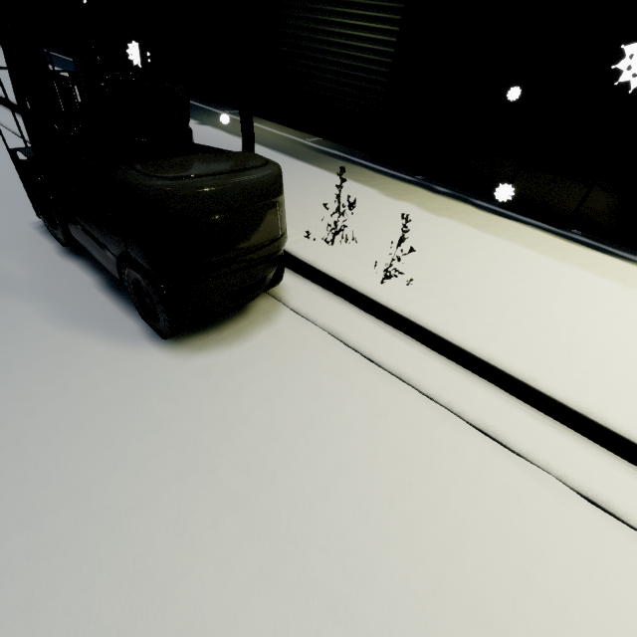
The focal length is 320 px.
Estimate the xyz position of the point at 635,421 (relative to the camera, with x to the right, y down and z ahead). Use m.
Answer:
(1.99, 0.65, 2.00)

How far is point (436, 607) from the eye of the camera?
1.41 meters

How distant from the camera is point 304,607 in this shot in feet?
4.42

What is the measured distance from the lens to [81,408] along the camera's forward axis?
1.86 metres

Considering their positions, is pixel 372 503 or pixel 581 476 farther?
pixel 581 476

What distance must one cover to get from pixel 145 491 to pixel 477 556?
5.51 ft

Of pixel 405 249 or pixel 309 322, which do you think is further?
pixel 405 249

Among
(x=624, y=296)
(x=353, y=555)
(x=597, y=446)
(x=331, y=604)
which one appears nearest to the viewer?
(x=331, y=604)

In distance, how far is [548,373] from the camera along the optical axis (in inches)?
86.9

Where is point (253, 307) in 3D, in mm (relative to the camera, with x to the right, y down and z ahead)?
(-566, -99, 2764)

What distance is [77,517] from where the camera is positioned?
1467 millimetres

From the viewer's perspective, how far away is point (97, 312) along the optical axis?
246 centimetres

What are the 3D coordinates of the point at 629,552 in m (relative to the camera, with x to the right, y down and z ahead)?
(1.66, 1.25, 1.70)

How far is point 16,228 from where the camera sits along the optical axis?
10.4ft

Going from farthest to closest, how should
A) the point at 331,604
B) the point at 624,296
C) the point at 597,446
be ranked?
the point at 624,296 → the point at 597,446 → the point at 331,604

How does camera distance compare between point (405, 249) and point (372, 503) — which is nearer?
point (372, 503)

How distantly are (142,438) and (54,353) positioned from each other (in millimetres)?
952

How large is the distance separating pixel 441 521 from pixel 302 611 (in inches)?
32.1

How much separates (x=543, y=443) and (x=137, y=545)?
2.35 metres

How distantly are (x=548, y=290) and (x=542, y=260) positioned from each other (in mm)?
743

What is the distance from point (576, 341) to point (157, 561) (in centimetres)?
318

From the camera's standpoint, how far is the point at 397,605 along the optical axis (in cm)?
139

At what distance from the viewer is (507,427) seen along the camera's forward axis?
2.10 meters
